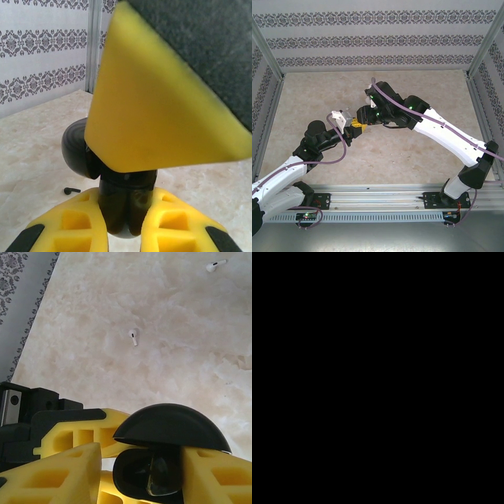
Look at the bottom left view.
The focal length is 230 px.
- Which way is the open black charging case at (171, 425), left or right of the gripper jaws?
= right
